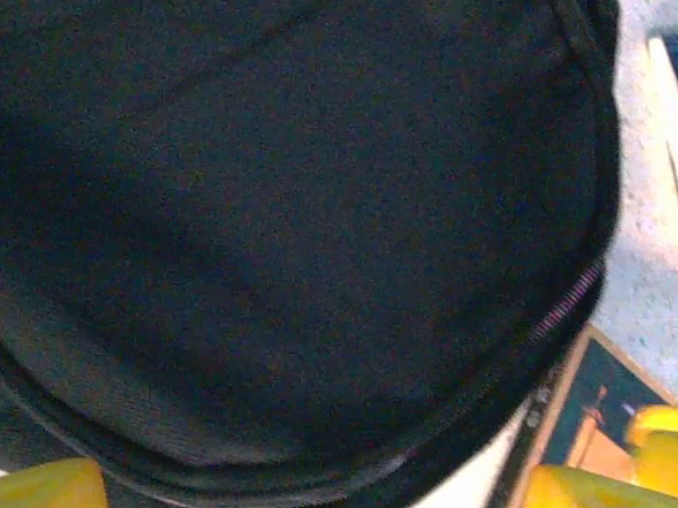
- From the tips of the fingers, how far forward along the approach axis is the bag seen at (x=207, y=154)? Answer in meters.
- around 0.136 m
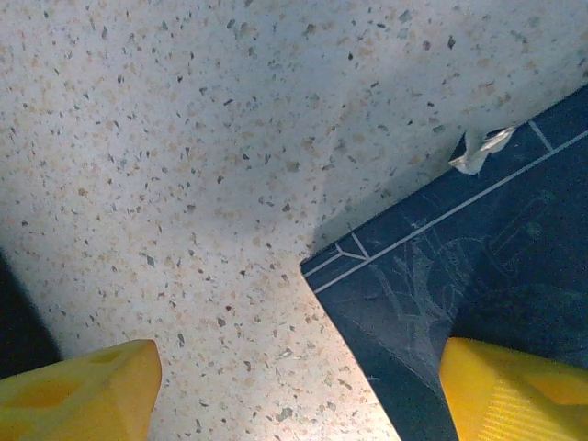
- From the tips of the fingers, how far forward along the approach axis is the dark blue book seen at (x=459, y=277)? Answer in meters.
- around 0.006 m
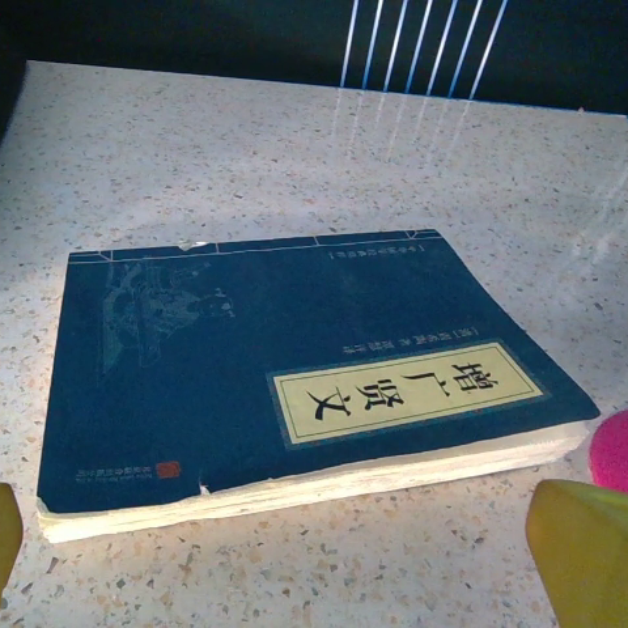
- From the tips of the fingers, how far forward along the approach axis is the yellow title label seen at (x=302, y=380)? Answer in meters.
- around 0.091 m
